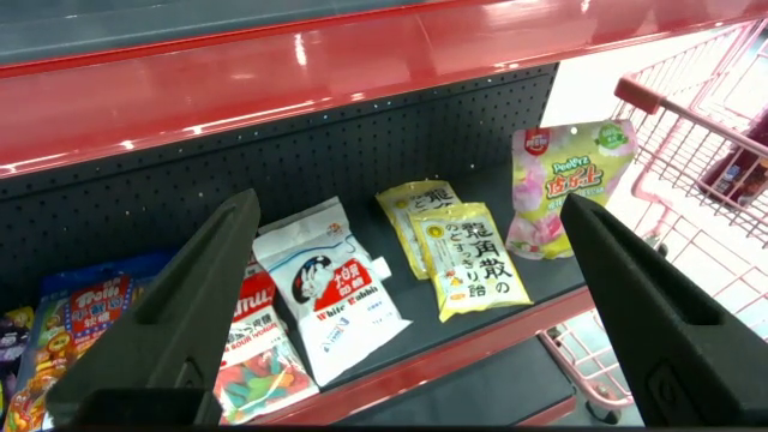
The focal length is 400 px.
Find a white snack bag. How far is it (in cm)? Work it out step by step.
Location: (313, 257)
Edges: (298, 221), (365, 357)
Span in pixels = sqrt((365 - 298)^2 + (357 - 221)^2) = 152 px
True span ≈ 21.2 cm
Distance from the camera = focal length * true span / span in pixels = 400 * 21.2 / 152 = 55.8 cm
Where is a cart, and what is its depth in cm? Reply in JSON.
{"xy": [687, 109], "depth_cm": 50.6}
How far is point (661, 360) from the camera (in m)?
0.083
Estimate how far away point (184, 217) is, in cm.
57.3
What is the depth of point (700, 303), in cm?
8.5
